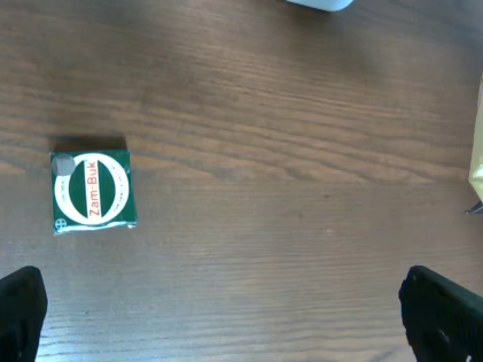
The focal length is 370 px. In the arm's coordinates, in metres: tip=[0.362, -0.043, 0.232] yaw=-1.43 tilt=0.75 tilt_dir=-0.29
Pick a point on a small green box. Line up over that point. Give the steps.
Small green box: at (91, 174)
Going straight down, the gripper lands at: (115, 251)
Gap right in the image ≈ -0.025 m
Gap up in the image ≈ 0.060 m
Image right, in the arm's axes = (cos(yaw), sin(yaw)) = (cos(-1.43), sin(-1.43)) = (0.140, -0.990)
Image up, in the arm's axes = (-sin(yaw), cos(yaw)) = (0.990, 0.140)
Move = gap right * image right + gap up * image up = -0.025 * (0.140, -0.990) + 0.060 * (0.990, 0.140) = (0.056, 0.033) m
Target = tip + move = (0.362, -0.043) + (0.056, 0.033) = (0.418, -0.010) m
Length of the move = sqrt(0.056^2 + 0.033^2) = 0.065 m
Lined up before the move (within 0.02 m)? 0.065 >= 0.02, so no
